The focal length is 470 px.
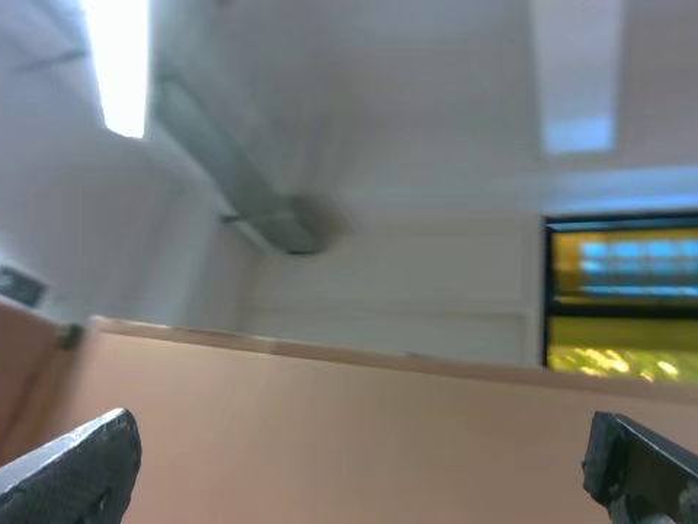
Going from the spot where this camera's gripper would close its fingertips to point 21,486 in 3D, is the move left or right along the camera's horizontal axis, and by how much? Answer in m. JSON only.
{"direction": "left", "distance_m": 0.049}

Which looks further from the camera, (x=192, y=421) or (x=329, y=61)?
(x=329, y=61)

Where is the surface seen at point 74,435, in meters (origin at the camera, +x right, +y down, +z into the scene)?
(-0.046, 0.029, 0.080)

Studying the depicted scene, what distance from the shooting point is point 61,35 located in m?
2.139

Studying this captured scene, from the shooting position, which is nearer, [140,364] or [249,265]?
[140,364]

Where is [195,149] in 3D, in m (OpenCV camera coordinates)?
(-0.845, -0.624, 2.641)

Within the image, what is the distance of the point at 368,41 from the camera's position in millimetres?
2416

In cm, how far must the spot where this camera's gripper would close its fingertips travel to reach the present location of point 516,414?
73.3

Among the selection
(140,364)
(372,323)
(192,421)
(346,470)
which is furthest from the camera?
(372,323)

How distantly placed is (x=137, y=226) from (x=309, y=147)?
46.99 inches

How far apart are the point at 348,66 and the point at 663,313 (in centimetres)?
212.0

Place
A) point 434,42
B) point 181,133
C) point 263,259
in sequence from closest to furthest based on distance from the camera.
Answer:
point 434,42 < point 181,133 < point 263,259

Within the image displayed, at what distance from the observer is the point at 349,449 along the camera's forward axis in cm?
82.0

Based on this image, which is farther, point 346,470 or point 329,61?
point 329,61

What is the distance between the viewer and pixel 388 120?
2891 millimetres

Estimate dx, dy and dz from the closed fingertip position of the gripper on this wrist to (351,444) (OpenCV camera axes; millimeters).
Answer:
(0, 283, 727)

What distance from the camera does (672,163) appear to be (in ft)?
7.913

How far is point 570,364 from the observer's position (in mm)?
2411

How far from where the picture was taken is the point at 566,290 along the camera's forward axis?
256.6cm

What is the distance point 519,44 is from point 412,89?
624 millimetres

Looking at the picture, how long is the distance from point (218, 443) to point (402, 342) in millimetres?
2041

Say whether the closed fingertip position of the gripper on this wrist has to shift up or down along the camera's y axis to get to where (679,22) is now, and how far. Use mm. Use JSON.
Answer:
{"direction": "up", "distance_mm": 1066}

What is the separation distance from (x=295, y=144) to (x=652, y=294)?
2349mm

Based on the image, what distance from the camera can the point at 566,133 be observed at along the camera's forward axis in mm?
2147

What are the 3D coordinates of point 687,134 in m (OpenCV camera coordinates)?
(1.726, -0.650, 2.307)

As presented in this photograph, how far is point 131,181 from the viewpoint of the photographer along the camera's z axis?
2.753m

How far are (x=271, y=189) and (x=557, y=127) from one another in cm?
168.1
